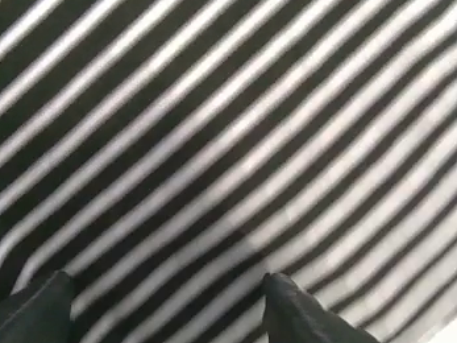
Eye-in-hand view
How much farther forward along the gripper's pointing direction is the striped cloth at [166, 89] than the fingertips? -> About 1.3 inches.
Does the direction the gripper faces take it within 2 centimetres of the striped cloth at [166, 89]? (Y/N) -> N.
